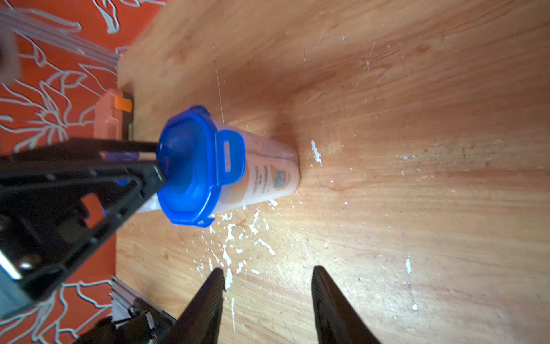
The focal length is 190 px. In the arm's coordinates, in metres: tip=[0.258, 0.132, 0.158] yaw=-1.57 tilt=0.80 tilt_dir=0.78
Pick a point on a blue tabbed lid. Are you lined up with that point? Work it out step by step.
Blue tabbed lid: at (192, 147)
Going straight down, the gripper lands at: (347, 225)
Gap right in the picture ≈ -0.072 m
Gap up in the picture ≈ 0.068 m
Picture right, in the arm's axes = (cos(yaw), sin(yaw)) = (cos(-1.57), sin(-1.57)) = (0.001, -1.000)
Picture up, in the arm's axes = (-sin(yaw), cos(yaw)) = (1.000, 0.001)
Move = gap right × picture right + gap up × picture up = -0.072 × (0.001, -1.000) + 0.068 × (1.000, 0.001) = (0.068, 0.072) m
Target = tip + move = (0.258, 0.132) + (0.068, 0.072) = (0.326, 0.204) m
Distance to move = √(0.068² + 0.072²) = 0.099 m
Lined up (within 0.02 m)? 0.099 ≥ 0.02, so no
